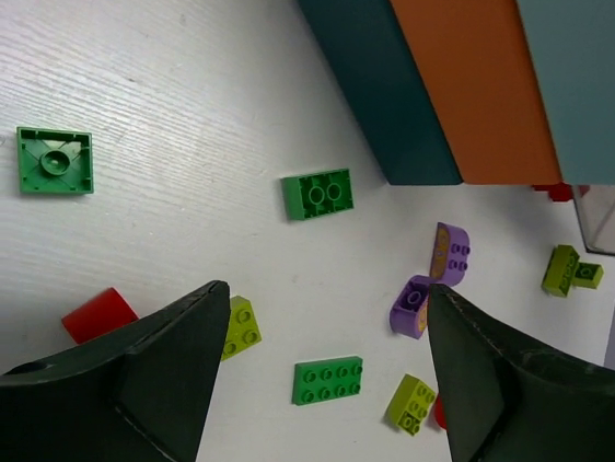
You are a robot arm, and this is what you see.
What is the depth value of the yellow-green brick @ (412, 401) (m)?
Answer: Maybe 0.404 metres.
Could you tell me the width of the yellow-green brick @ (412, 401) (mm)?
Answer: Something like 37 millimetres.
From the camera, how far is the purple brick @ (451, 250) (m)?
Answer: I'd say 0.417 metres.
